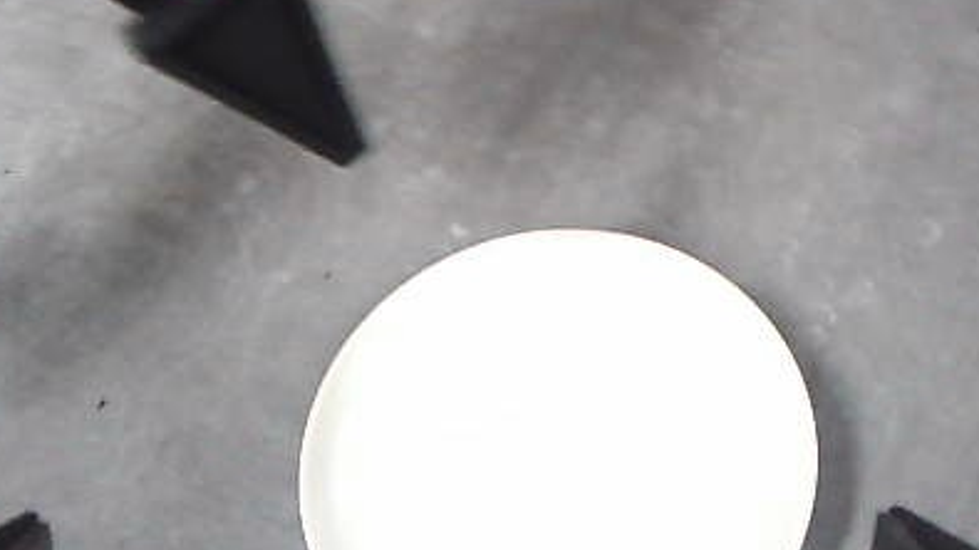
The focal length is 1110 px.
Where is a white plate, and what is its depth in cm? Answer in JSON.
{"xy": [558, 462], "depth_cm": 46.2}
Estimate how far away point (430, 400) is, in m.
0.482
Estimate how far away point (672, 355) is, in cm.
47.4
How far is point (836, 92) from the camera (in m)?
0.540
